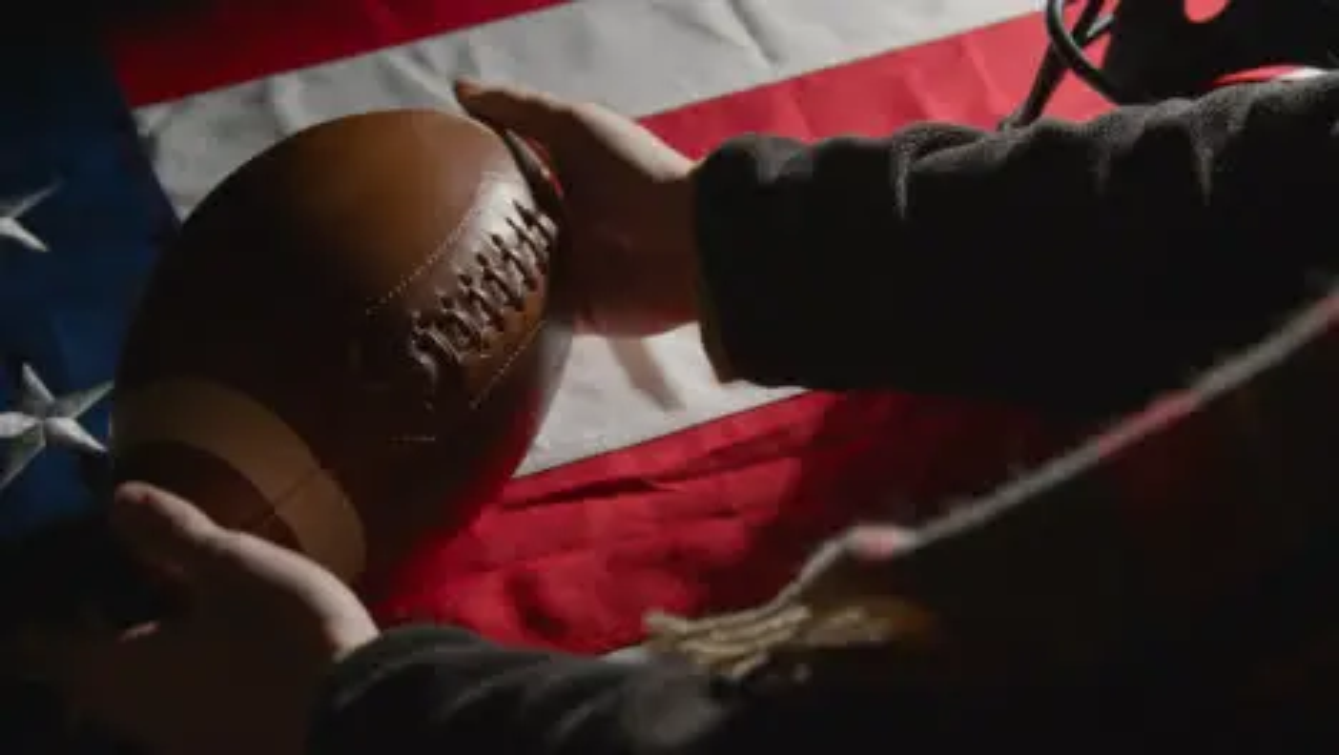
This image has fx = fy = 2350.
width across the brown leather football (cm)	19.5
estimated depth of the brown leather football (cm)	110.6
